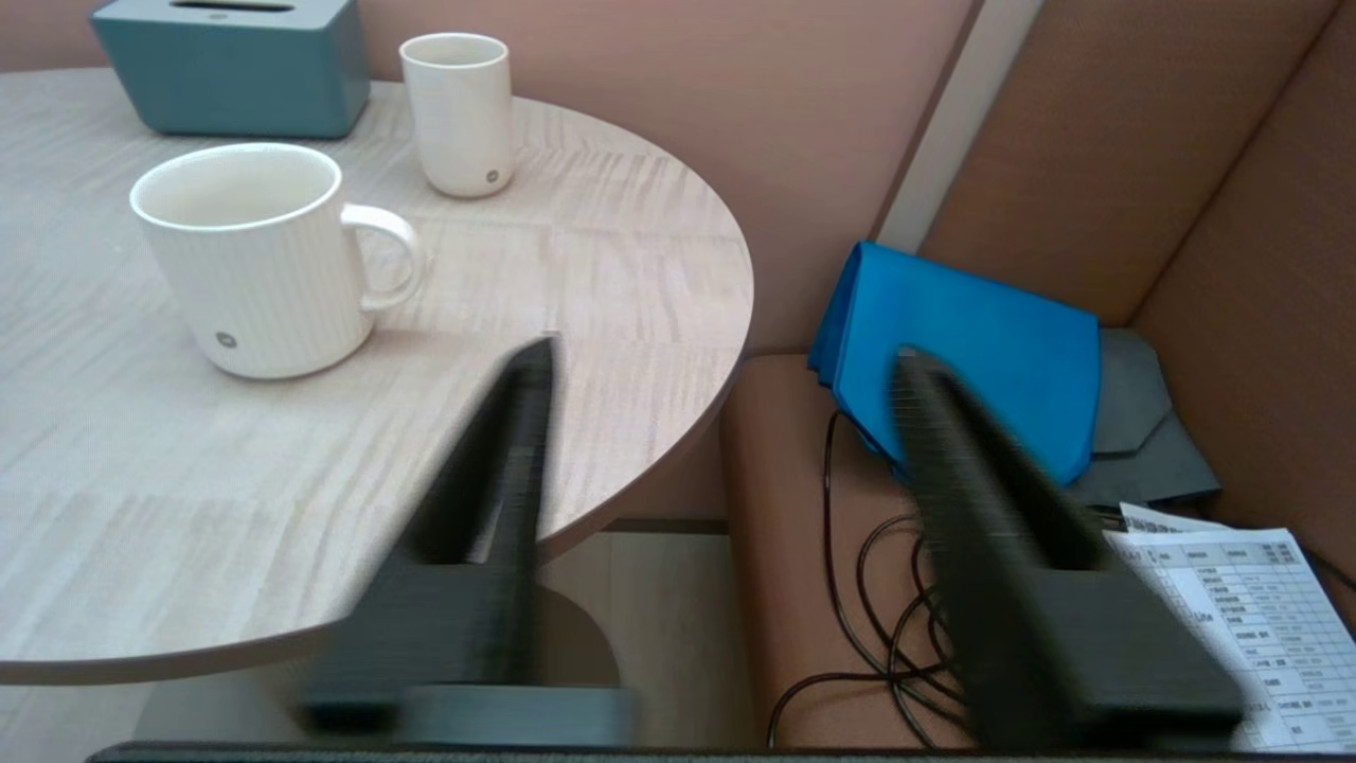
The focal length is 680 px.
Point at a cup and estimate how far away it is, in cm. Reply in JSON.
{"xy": [261, 261], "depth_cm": 31.0}
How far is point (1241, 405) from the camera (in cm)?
63.3
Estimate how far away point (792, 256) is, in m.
0.851
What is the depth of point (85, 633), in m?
0.263
